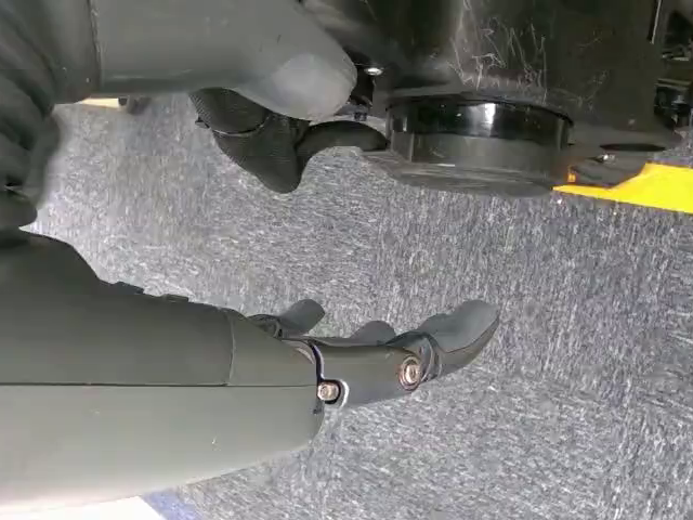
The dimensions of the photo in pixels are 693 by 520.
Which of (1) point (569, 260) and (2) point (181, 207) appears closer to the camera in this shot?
(1) point (569, 260)

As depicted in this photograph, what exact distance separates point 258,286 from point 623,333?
752 mm

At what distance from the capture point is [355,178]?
93.3cm

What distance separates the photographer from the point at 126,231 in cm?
138.0

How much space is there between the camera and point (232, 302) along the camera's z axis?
3.793 ft

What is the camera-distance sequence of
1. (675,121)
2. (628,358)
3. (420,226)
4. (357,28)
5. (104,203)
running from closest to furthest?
(357,28) → (675,121) → (628,358) → (420,226) → (104,203)

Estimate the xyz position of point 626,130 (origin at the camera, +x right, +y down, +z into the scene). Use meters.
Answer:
(0.174, -0.080, 0.281)

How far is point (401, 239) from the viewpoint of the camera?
34.91 inches

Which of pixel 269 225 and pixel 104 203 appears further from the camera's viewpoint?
pixel 104 203

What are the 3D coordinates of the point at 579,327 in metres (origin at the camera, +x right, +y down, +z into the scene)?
(0.368, 0.107, 0.719)

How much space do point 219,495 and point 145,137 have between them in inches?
38.44

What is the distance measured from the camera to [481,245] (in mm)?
800

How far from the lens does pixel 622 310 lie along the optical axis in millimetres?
683

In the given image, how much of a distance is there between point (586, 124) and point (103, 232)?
1.471 meters

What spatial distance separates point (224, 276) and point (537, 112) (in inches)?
40.03

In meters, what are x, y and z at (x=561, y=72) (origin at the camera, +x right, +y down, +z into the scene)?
(0.107, -0.094, 0.228)

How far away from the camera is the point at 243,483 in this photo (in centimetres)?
118.2

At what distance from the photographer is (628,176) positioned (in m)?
0.637

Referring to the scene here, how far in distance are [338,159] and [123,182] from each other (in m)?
0.744

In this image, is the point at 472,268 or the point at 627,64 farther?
the point at 472,268

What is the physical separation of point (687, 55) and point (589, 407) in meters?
0.580

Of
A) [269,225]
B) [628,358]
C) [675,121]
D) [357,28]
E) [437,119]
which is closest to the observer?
[357,28]

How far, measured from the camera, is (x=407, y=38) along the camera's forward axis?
0.206m
